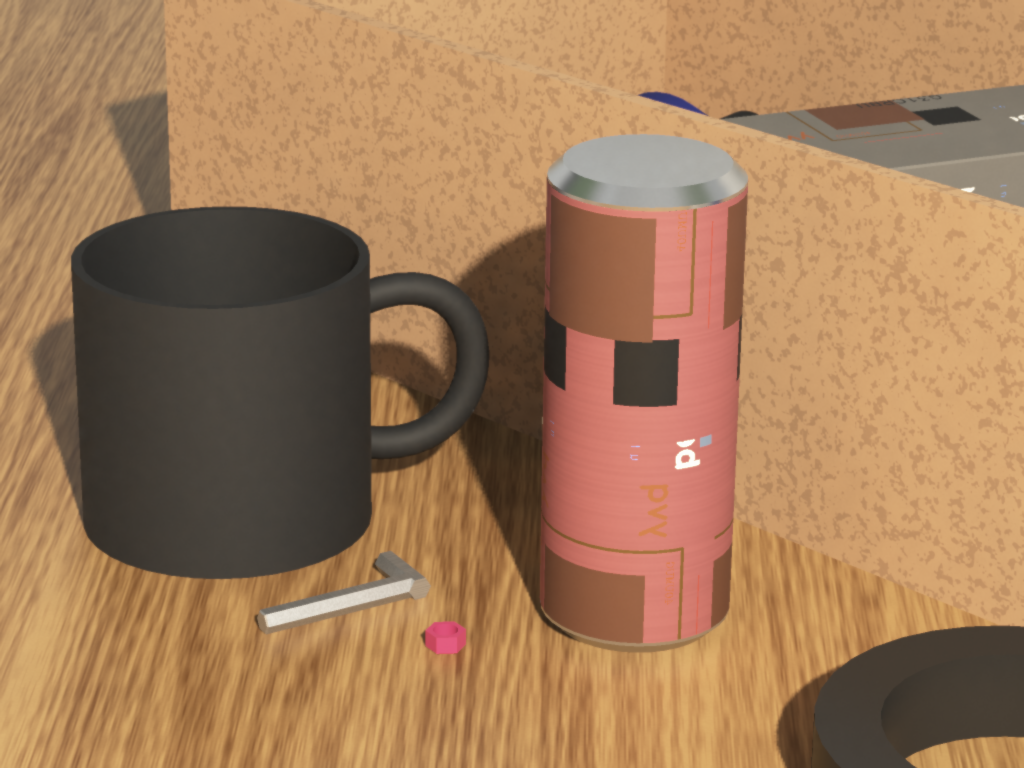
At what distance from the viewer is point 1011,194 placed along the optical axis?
98.4 cm

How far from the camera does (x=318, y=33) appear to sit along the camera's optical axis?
38.42 inches

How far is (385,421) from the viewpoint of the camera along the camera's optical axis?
37.98 inches

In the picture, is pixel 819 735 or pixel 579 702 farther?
pixel 579 702

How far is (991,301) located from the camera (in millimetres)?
808

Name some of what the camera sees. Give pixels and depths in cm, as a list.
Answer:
- can [641, 389]: 78.5 cm
- nut [445, 637]: 81.5 cm

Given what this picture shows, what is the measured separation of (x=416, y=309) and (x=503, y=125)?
8.2cm

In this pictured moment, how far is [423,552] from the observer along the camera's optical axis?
2.872 ft

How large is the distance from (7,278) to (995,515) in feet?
1.352

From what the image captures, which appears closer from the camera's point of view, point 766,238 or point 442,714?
point 442,714

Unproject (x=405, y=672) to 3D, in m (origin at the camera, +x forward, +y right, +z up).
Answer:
(0.807, -0.029, -0.078)

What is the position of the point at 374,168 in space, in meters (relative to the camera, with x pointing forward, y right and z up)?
(0.974, -0.045, 0.070)

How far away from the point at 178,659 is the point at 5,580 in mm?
72

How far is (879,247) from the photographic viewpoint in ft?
2.726

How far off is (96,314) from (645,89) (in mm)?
423

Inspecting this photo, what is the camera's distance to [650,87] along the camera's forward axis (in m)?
1.218

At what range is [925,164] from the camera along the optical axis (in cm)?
96.7

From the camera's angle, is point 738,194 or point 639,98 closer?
point 738,194
